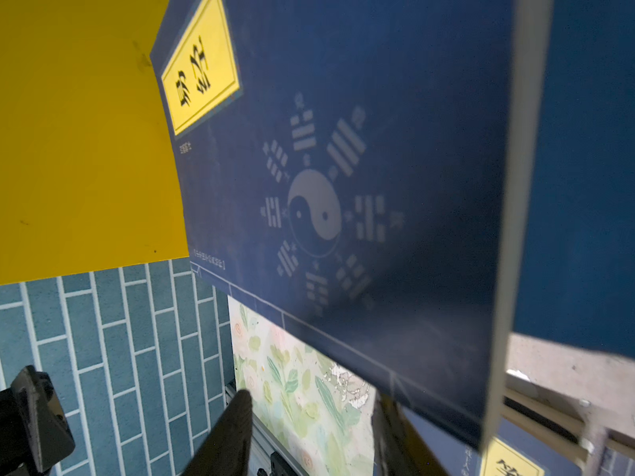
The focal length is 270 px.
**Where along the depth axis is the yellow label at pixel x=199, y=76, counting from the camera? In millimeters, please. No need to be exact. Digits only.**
120

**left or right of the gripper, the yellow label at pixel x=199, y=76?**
left

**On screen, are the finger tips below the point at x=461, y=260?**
yes

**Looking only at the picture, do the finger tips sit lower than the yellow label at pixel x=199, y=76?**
yes

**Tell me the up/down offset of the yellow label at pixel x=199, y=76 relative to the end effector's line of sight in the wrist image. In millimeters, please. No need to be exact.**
up 98

